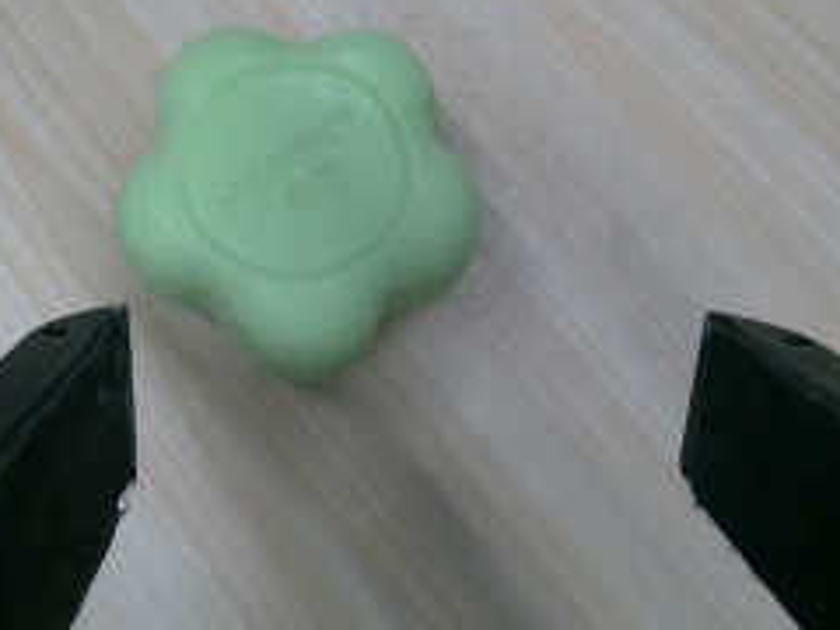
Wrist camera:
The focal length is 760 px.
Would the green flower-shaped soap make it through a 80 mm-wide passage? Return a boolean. true
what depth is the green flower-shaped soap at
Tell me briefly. 126 mm.
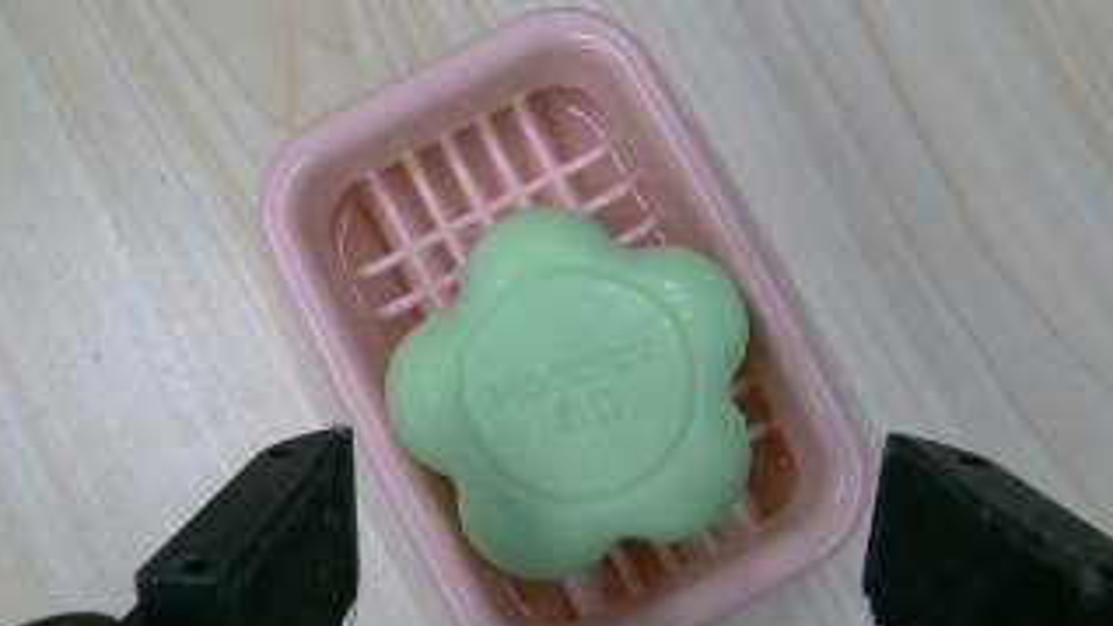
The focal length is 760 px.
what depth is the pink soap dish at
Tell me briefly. 165 mm.
